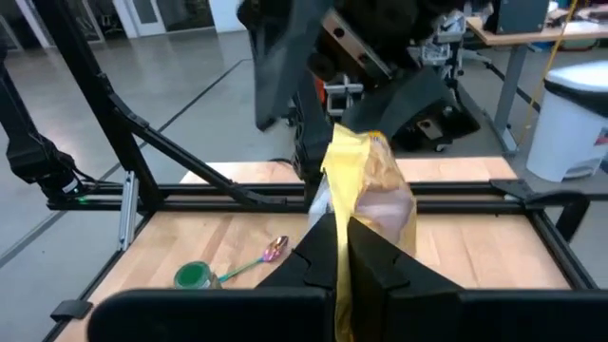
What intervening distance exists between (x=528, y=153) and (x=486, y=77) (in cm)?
153.1

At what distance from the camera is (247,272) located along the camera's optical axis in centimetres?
50.6

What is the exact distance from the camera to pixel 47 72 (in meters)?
5.363

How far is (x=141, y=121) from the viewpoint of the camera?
554 millimetres

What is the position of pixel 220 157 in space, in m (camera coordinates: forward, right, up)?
(2.498, -0.688, 0.133)

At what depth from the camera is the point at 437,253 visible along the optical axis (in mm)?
489

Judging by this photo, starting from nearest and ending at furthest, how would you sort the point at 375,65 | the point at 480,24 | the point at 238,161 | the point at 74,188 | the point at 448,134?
the point at 375,65
the point at 448,134
the point at 74,188
the point at 480,24
the point at 238,161

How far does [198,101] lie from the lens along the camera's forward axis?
3.646 meters

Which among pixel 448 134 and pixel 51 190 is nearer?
pixel 448 134

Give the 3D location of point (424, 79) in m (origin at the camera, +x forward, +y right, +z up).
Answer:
(0.167, 0.065, 0.052)

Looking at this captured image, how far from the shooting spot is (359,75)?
0.191m

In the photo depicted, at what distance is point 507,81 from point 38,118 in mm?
4912

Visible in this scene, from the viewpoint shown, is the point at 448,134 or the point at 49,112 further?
the point at 49,112

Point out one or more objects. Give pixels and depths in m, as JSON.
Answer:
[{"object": "green-lidded jar", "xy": [195, 275], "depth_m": 0.378}, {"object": "table", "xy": [456, 245], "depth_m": 0.496}, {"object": "spoon", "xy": [255, 259], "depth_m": 0.526}, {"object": "yellow noodle packet", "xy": [367, 190], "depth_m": 0.118}]

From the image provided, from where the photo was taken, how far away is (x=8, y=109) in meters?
0.656

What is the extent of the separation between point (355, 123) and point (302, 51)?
6.2 centimetres

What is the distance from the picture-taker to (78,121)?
3.437m

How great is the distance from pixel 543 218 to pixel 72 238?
239.1cm
